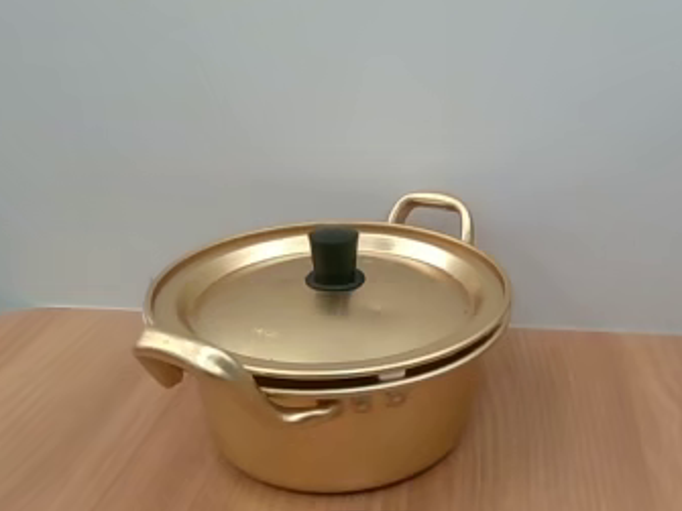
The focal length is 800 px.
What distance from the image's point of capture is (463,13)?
1.415 ft

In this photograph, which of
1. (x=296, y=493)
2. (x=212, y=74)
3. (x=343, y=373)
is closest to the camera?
(x=343, y=373)

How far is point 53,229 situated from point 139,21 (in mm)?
149

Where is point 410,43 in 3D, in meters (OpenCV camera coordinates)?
(0.039, -0.114, 0.444)

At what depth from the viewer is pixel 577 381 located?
0.429m

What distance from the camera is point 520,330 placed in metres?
0.490

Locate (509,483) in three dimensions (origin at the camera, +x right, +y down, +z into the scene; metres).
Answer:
(0.077, 0.105, 0.350)

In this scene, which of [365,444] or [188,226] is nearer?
[365,444]

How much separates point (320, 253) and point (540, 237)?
16.1cm

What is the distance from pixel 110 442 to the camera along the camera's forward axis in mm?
406

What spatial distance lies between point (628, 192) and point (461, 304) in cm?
14.8

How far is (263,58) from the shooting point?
1.528 ft

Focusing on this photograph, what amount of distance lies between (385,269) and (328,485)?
112 mm

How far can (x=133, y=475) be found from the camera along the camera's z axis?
378 mm

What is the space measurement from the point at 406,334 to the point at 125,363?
0.212m

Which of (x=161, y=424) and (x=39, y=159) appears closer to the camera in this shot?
(x=161, y=424)

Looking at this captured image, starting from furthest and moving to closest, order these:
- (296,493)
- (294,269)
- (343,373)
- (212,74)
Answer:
(212,74) → (294,269) → (296,493) → (343,373)

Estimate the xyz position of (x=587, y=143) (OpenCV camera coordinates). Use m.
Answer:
(0.139, -0.064, 0.442)

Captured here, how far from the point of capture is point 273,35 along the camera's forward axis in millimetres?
459

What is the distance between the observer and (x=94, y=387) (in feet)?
1.502

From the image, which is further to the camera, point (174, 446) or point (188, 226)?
point (188, 226)

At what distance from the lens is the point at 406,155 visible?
1.539 feet

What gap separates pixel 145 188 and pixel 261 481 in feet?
0.725
